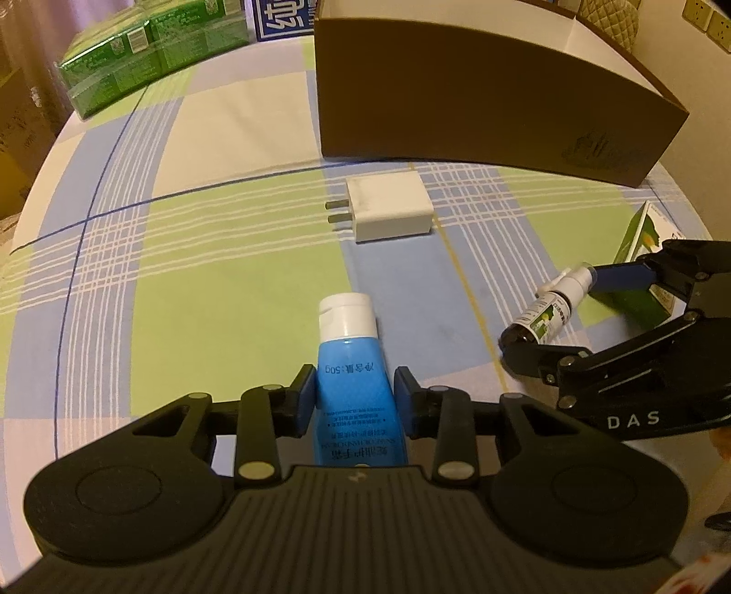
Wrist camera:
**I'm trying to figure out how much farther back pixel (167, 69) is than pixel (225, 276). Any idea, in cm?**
About 13 centimetres

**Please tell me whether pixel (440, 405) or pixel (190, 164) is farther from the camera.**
Pixel (190, 164)

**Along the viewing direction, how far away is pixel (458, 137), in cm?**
About 24 centimetres

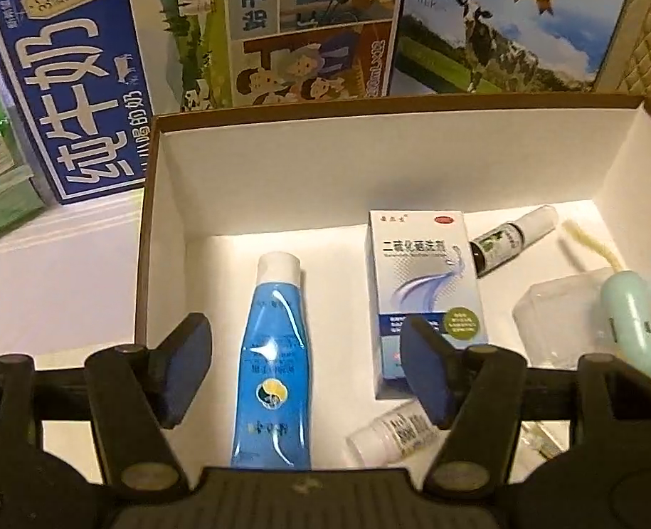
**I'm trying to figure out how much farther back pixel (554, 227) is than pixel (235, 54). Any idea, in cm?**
About 6 centimetres

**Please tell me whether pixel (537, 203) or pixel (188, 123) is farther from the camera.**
Pixel (537, 203)

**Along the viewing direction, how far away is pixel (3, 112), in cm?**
About 31 centimetres

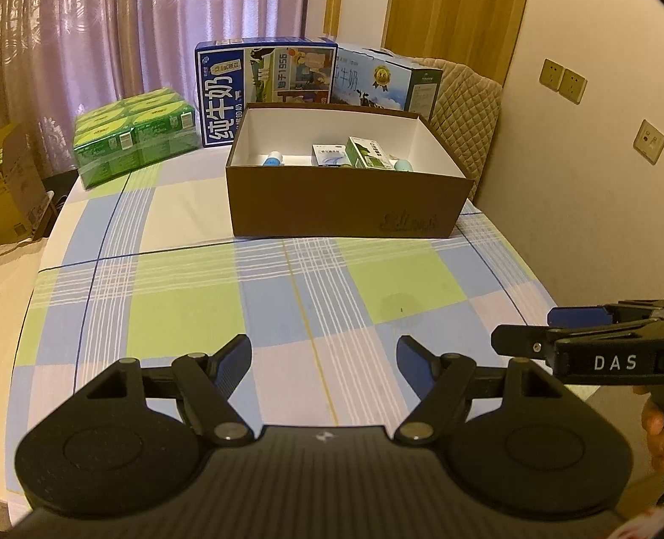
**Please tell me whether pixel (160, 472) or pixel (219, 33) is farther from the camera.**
Pixel (219, 33)

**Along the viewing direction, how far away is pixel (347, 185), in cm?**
About 40 centimetres

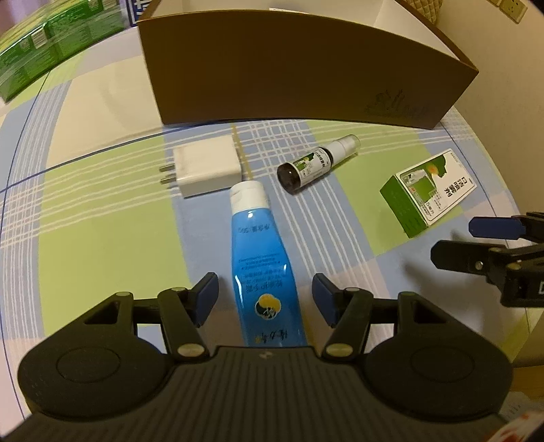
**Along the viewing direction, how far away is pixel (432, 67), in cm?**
About 18 centimetres

